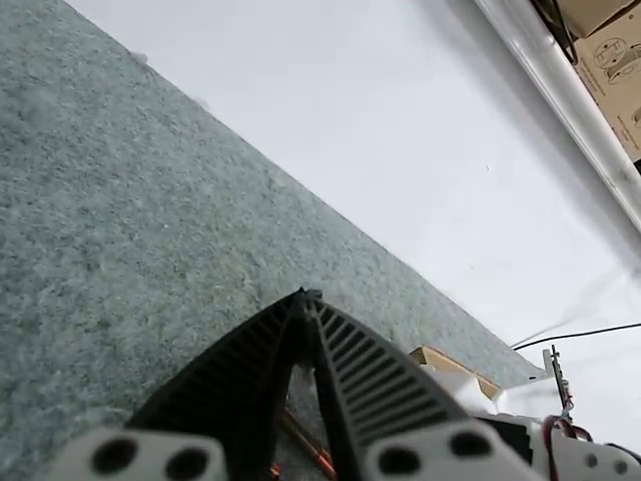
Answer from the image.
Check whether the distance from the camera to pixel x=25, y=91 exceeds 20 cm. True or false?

True.

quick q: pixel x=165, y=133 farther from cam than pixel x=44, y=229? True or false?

True.

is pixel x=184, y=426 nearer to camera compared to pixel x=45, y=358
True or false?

True.

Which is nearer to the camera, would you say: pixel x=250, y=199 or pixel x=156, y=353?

Pixel x=156, y=353.

